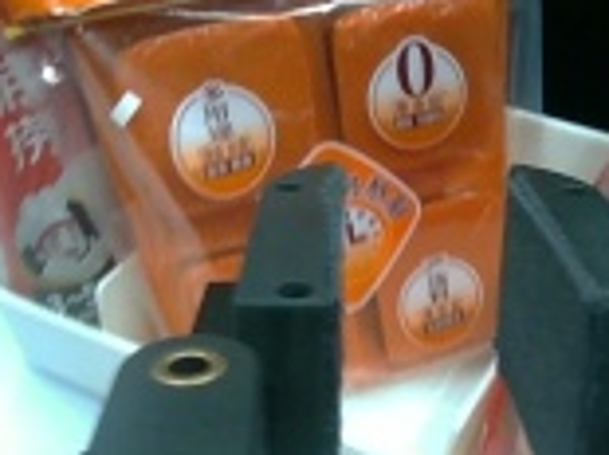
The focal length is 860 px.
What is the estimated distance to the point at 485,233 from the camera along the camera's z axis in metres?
0.317

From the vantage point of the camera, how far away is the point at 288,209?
106mm

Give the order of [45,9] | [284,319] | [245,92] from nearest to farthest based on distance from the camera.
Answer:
[284,319] < [45,9] < [245,92]

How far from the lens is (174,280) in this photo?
28.9 cm

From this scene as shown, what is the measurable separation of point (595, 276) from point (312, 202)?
3.9 centimetres

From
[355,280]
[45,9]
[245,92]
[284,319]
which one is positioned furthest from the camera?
[355,280]

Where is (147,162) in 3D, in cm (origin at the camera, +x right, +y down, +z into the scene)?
(-4.8, -2.0, 26.8)

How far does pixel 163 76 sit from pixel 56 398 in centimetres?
14.5

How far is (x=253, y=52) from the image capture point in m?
0.270

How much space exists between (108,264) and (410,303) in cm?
11.4

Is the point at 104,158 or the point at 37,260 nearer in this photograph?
the point at 104,158

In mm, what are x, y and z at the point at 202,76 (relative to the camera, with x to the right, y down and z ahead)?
(-31, -46, 267)

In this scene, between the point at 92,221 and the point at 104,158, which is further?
the point at 92,221

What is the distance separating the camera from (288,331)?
0.279 feet

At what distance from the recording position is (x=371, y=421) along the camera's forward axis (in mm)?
323

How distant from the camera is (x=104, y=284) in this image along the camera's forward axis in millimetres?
294

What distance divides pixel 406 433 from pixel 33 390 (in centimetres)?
14.7

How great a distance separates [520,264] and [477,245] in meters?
0.218

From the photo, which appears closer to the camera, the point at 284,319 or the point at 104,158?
the point at 284,319

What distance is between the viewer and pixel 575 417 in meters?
0.083

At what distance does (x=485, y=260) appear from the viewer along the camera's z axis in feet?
1.048

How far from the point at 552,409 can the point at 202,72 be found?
19.8cm

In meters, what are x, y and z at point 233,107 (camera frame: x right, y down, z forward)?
(-0.022, -0.037, 0.272)
